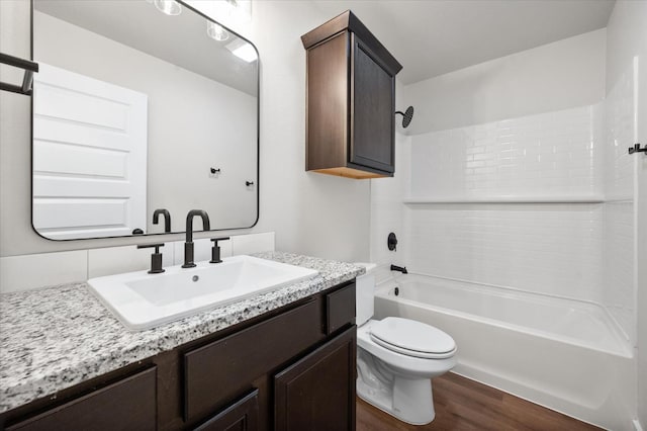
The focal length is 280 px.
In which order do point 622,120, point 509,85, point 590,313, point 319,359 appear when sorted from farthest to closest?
point 509,85
point 590,313
point 622,120
point 319,359

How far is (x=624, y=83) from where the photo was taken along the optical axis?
163 cm

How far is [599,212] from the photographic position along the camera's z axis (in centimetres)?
207

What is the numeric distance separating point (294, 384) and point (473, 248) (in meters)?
2.31

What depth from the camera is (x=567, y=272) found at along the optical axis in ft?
7.12

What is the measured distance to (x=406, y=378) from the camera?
1.55m

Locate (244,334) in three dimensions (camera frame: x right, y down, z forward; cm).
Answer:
(-19, 29, 68)

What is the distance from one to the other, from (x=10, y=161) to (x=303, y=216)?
4.03 feet

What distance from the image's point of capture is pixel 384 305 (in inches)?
87.4

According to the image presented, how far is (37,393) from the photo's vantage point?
40cm

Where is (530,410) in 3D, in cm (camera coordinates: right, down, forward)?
(121, 114, 163)

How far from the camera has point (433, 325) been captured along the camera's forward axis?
2031mm

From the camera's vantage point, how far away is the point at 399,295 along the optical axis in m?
2.62

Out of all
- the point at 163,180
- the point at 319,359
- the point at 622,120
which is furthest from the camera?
the point at 622,120

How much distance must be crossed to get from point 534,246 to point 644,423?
1.25m

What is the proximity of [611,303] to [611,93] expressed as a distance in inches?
56.0

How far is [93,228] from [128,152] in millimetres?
294

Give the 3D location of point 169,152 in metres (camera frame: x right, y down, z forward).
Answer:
(-0.63, -0.26, 1.13)

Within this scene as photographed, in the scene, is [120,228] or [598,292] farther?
[598,292]

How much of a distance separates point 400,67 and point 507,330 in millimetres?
1903

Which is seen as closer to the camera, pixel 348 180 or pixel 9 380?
pixel 9 380

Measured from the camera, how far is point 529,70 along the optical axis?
2.33m
